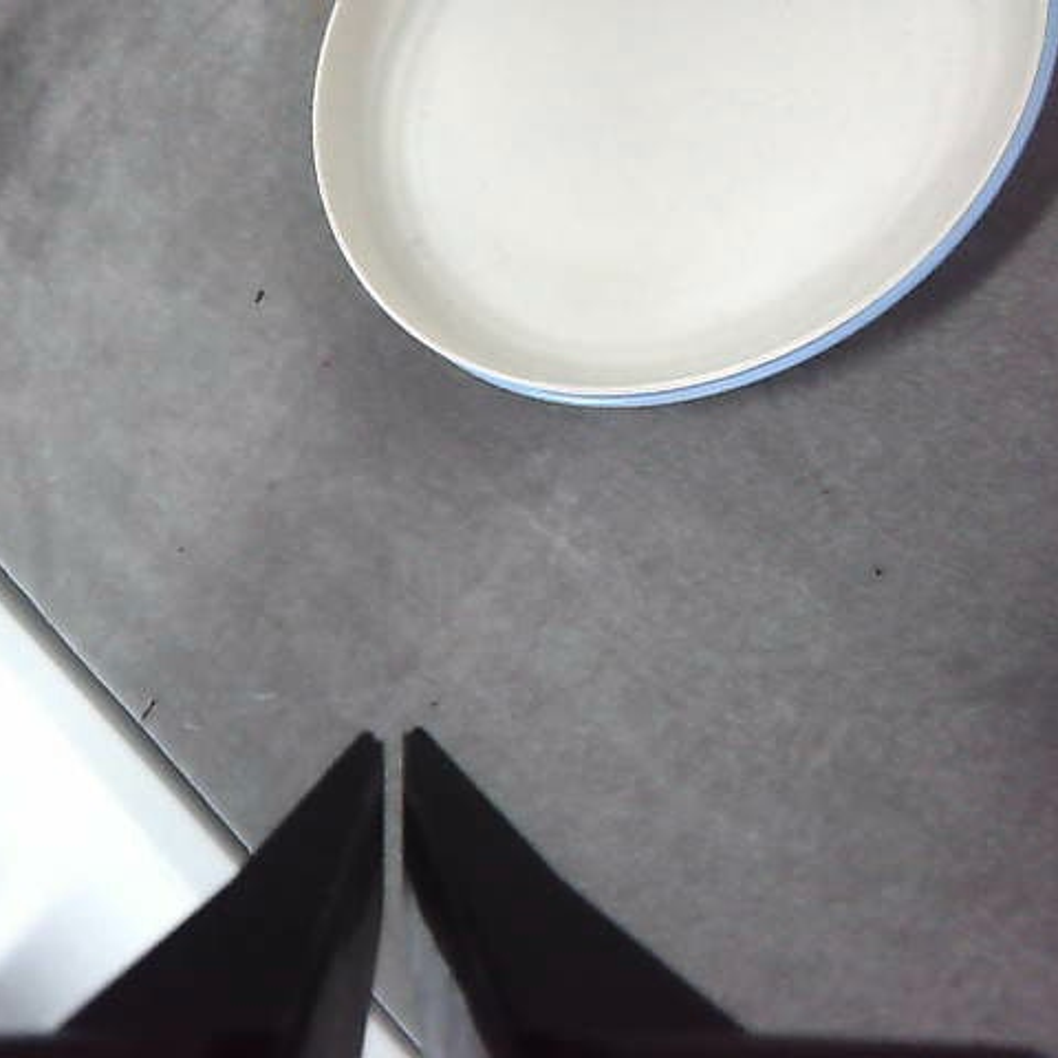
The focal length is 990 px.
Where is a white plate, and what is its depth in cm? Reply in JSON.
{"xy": [607, 199], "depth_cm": 30.3}
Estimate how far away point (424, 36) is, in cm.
34.9
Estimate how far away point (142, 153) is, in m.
0.41
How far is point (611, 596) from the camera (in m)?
0.29
